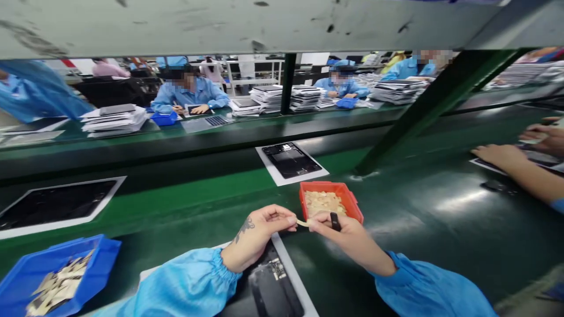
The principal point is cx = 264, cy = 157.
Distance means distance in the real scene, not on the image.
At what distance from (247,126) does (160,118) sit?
1.797 ft

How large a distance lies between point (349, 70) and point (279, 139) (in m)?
1.327

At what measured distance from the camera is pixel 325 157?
0.590 meters

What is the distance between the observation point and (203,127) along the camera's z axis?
0.836 m

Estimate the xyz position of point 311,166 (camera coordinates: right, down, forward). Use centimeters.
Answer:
(18.3, 4.5, 54.8)

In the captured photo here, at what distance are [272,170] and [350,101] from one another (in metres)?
0.985

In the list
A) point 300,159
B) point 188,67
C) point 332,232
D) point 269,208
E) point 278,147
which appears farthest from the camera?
point 188,67

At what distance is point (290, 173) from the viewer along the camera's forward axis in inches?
20.07

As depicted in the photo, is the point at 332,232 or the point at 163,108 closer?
the point at 332,232

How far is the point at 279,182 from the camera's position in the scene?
47.8 centimetres

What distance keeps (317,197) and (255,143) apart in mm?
411

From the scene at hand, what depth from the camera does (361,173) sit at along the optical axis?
491 mm

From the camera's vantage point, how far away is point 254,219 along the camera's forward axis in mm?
236

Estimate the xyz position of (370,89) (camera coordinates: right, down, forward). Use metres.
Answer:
(1.038, -0.883, 1.361)

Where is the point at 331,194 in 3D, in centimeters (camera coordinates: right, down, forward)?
(20.2, 15.1, 42.3)

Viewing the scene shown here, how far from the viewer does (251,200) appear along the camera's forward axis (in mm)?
413

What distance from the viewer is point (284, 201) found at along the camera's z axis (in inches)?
16.13

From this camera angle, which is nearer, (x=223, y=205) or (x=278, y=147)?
(x=223, y=205)

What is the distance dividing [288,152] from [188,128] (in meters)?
0.623

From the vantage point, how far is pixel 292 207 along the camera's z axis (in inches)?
15.28

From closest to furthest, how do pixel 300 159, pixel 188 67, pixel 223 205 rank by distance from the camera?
1. pixel 223 205
2. pixel 300 159
3. pixel 188 67

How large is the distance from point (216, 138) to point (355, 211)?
102.9 cm

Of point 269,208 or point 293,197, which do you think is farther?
point 293,197
